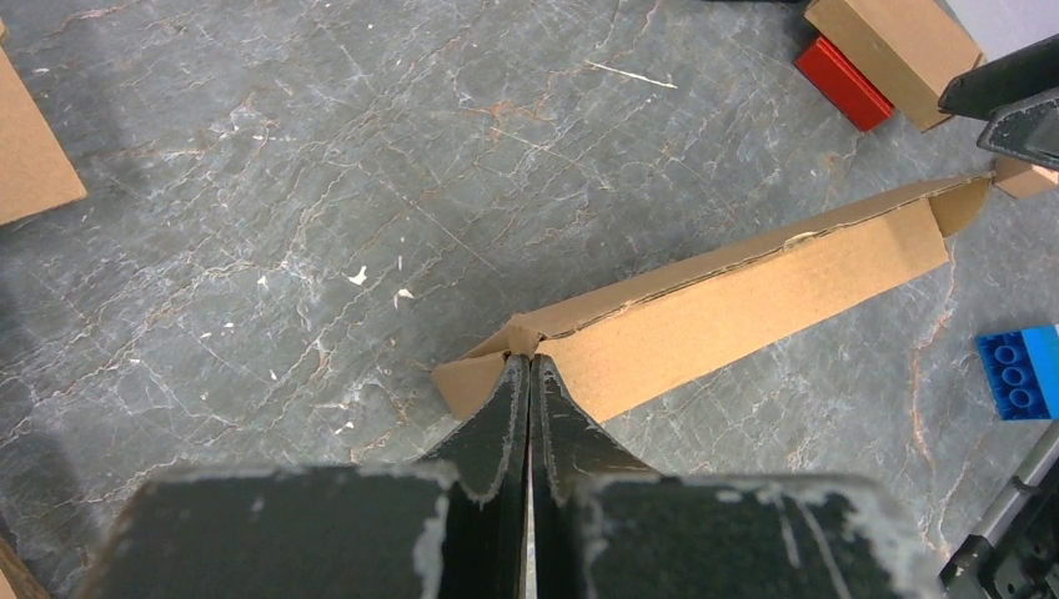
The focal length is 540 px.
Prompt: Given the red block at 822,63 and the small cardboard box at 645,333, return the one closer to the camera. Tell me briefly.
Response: The nearer one is the small cardboard box.

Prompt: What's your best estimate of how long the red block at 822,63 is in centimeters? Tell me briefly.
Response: I make the red block at 822,63 about 7.9 centimeters.

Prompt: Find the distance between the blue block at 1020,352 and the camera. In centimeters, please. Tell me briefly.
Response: Roughly 38.7 centimeters from the viewpoint.

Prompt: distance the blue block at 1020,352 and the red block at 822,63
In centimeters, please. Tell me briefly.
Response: They're about 25.7 centimeters apart.

